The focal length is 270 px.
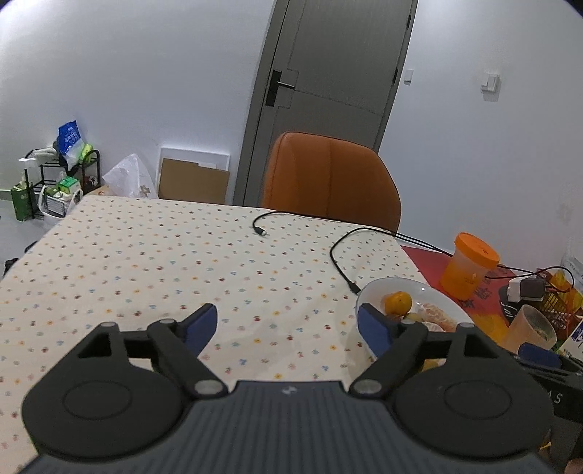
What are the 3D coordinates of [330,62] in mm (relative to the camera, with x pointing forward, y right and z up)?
(1380, 253, 1103)

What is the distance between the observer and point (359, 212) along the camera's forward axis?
0.795m

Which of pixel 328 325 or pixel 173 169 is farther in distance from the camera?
pixel 173 169

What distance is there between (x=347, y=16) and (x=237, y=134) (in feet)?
3.472

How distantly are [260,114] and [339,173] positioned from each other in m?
1.002

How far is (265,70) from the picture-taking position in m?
1.365

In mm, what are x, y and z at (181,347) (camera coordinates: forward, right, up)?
(78, -35, -33)

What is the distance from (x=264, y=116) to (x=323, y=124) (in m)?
0.369

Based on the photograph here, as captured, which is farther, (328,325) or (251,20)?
(251,20)

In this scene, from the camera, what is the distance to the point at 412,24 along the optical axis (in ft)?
4.016

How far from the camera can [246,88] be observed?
55.79 inches

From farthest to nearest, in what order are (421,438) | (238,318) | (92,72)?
(92,72) > (238,318) > (421,438)

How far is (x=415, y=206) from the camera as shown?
1295mm

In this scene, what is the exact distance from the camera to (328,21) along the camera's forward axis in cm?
122.9

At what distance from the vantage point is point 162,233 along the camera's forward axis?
1.358 feet

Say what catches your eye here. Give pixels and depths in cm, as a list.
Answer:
- dotted tablecloth (146,263): 34.5 cm

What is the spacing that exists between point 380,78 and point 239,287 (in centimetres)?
170.3

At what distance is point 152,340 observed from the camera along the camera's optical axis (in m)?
0.082
